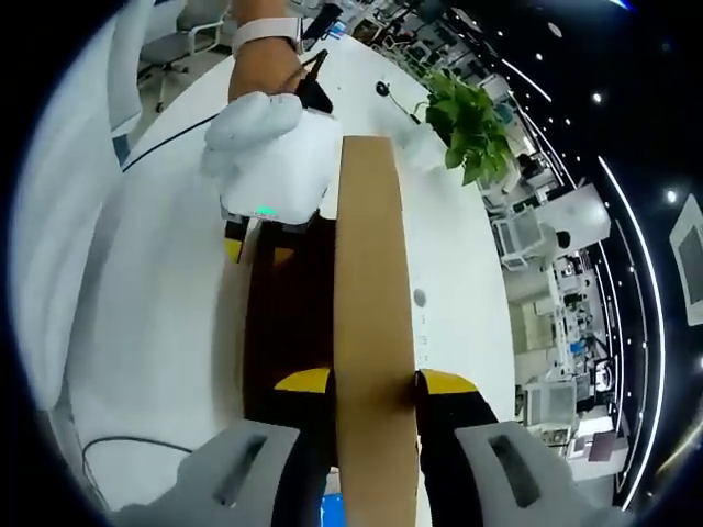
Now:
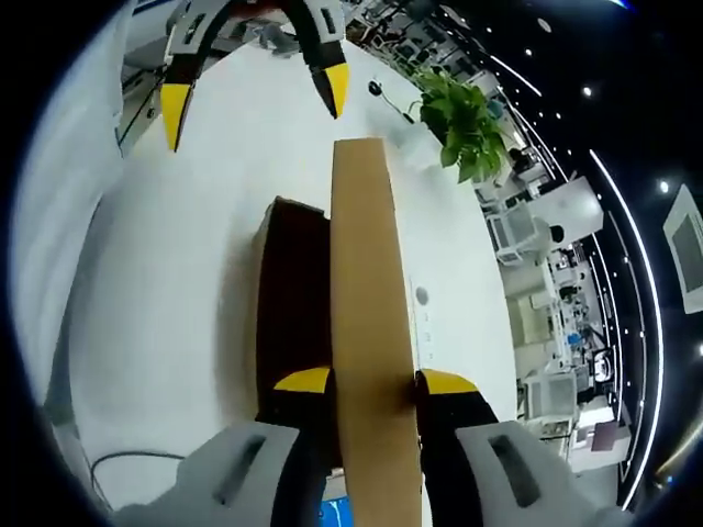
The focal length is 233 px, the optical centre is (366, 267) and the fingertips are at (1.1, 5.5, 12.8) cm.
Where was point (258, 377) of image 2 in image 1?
[245, 376]
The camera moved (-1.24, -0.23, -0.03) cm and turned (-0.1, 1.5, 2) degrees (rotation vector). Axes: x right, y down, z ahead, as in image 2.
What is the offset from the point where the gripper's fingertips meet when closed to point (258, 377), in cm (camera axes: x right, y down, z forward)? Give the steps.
In image 1: (245, 376)
Lens distortion: too large to triangulate
Depth ≈ 15.9 cm
Right of the camera ≈ -8.8 cm
Down from the camera ≈ 8.9 cm
From the fingertips = (right, down, depth) - fingertips = (-8.8, 8.9, 15.9) - (1.1, 5.5, 12.8) = (-9.9, 3.4, 3.1) cm
Would the fingertips close on that exact spot? no
